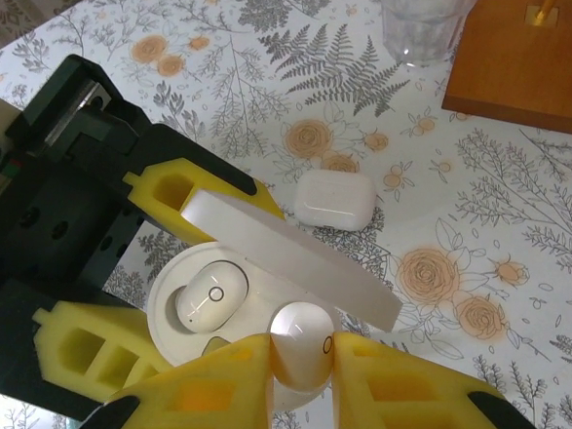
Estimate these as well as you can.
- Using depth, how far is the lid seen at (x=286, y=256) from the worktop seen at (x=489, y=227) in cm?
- 24.0 cm
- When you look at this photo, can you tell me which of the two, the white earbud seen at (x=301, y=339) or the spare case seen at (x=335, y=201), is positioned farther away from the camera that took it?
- The spare case
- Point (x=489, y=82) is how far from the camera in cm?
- 29.8 cm
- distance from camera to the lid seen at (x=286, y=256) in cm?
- 7.8 cm
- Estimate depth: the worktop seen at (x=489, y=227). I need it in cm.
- 26.8 cm
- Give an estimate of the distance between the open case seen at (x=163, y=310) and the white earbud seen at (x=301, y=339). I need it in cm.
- 4.3 cm
